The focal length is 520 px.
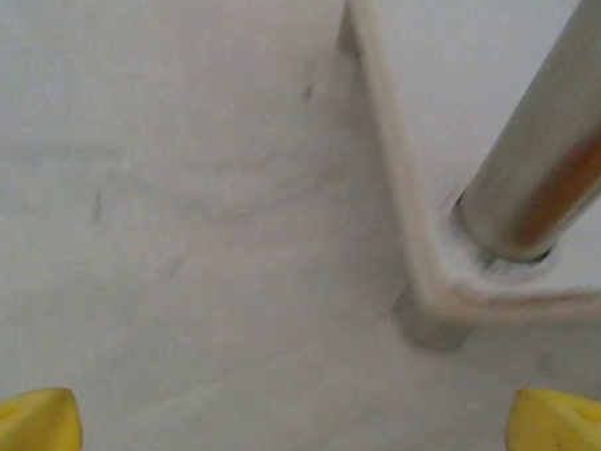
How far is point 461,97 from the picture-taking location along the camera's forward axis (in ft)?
0.55

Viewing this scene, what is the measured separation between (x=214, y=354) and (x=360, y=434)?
5.5cm

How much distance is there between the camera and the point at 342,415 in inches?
6.78

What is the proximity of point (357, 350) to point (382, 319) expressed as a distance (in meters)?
0.02

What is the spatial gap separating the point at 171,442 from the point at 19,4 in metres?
0.24

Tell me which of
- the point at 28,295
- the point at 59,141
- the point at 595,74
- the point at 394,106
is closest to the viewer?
the point at 595,74

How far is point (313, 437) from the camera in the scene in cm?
16.8

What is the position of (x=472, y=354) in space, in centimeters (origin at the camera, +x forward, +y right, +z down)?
(18.8, 6.2, 4.7)

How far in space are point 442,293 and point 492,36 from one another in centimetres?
10.5

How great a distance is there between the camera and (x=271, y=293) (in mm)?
194

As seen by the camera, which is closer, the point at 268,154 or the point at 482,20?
the point at 482,20

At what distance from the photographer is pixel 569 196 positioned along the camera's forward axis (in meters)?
0.11

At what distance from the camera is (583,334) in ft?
0.65

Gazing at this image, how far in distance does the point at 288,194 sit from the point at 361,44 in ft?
0.22

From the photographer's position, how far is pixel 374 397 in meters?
0.18

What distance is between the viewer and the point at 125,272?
0.634 ft

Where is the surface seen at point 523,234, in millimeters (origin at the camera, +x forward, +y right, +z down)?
(125, 53, 2)

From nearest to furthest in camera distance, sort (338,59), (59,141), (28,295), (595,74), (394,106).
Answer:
(595,74) < (394,106) < (28,295) < (59,141) < (338,59)

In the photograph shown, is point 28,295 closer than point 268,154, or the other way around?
point 28,295

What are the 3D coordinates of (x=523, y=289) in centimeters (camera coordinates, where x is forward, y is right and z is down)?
(13.1, 5.6, 1.6)

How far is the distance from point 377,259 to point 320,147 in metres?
0.06

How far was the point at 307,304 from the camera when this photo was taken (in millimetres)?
193

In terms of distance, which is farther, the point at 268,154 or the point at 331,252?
the point at 268,154
